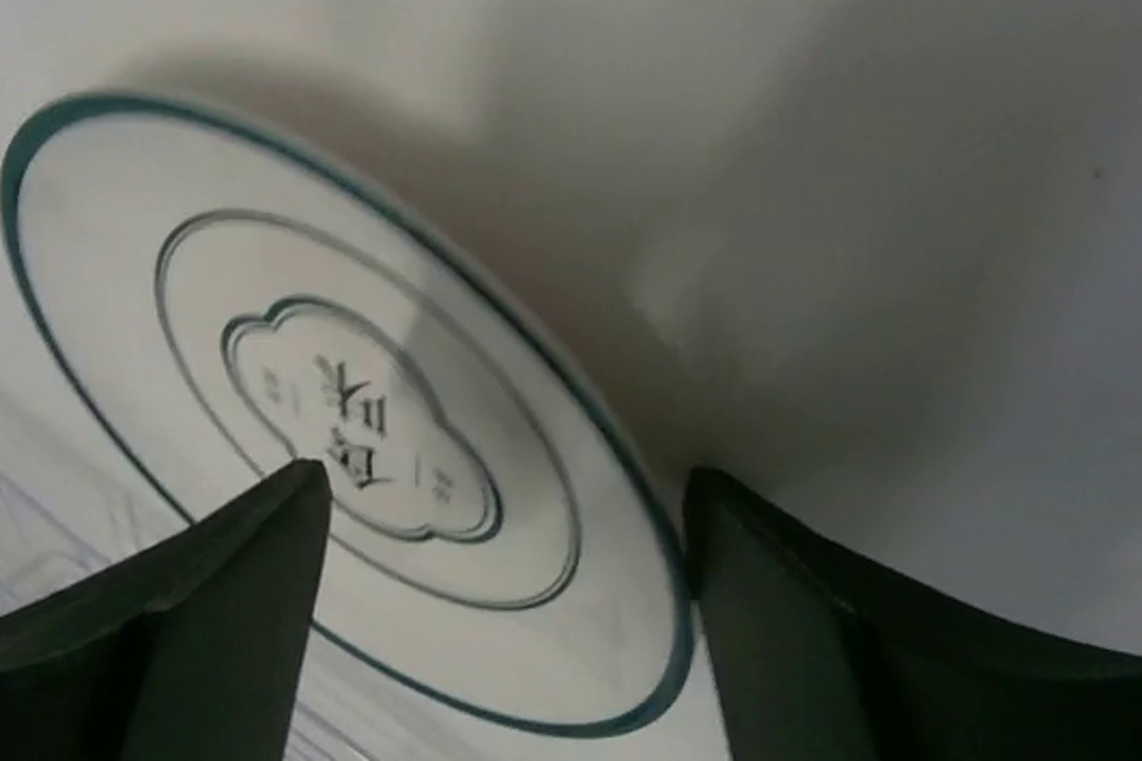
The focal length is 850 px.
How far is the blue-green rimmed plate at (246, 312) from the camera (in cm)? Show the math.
True size ≈ 19.5 cm
Edge pixels: (17, 131), (681, 685)
Size in the image = sqrt((681 - 17)^2 + (685 - 131)^2) = 865 px
Distance = focal length * true size / size in the image = 850 * 19.5 / 865 = 19.2 cm
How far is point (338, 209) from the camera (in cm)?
14.8
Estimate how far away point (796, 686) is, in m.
0.091
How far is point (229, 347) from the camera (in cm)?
20.1
